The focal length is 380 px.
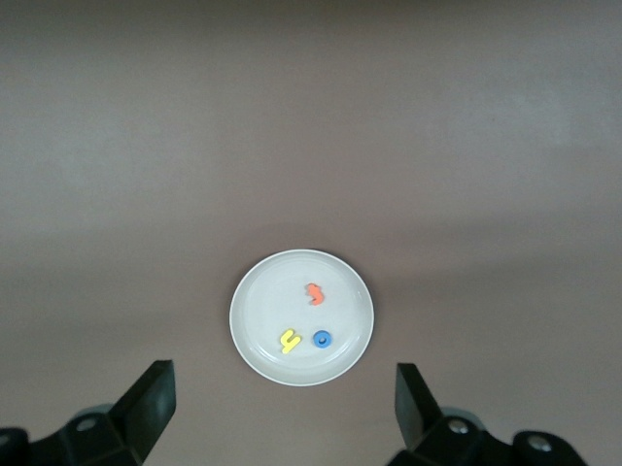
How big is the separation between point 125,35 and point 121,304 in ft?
1.181

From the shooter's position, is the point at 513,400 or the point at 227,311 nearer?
the point at 227,311

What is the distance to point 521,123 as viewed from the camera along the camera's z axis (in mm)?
511

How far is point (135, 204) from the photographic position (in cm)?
51.0

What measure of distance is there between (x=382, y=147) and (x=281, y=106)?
0.478ft

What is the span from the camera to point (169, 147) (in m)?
0.500

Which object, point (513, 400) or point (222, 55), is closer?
point (222, 55)

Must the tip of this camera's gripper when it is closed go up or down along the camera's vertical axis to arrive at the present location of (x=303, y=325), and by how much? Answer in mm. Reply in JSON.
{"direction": "down", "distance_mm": 71}

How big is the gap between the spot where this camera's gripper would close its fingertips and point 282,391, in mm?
434

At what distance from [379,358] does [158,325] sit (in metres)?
0.325

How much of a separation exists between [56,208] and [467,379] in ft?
2.097

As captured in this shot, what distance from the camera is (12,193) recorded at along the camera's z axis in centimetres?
50.2

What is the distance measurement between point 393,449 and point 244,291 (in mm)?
342

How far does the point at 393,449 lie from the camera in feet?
1.904

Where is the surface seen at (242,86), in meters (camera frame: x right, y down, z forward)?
(-0.093, -0.194, 0.491)

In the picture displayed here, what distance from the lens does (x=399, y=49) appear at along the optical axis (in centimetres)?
49.2

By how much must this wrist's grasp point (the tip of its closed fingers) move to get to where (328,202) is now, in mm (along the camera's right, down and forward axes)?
(32, -104, 355)

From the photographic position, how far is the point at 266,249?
52.5 centimetres

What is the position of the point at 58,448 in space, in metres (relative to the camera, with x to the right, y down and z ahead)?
(-0.067, 0.056, 0.098)

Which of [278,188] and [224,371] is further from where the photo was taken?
[224,371]

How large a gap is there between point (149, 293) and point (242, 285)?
13.8 centimetres

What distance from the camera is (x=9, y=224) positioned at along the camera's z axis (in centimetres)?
50.8

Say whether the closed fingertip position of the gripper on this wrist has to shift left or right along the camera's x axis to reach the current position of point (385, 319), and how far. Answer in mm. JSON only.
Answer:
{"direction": "right", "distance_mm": 115}

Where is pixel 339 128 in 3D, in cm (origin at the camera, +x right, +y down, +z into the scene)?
(3.5, -14.2, 50.4)

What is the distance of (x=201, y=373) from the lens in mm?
550
